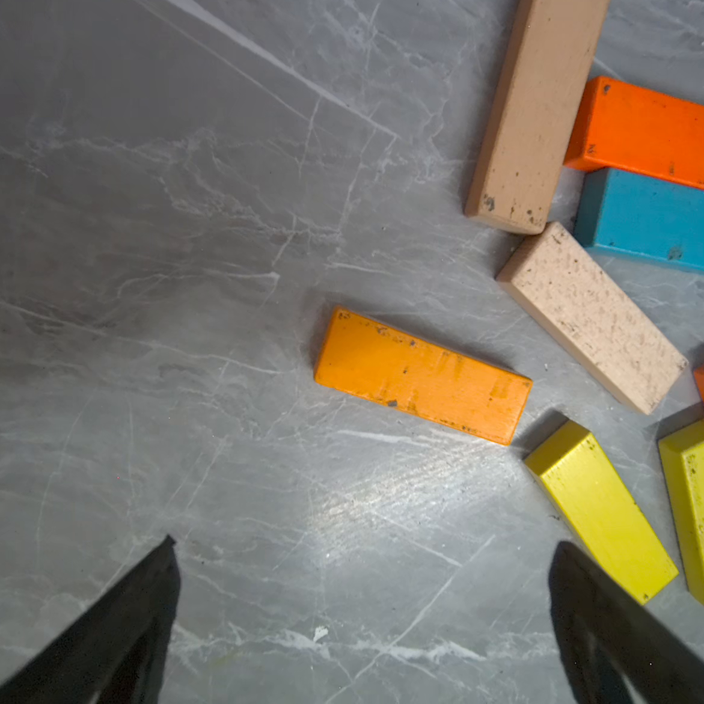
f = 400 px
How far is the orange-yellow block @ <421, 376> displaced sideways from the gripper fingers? Right by 0.8 in.
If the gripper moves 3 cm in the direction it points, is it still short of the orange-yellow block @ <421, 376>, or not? Yes.
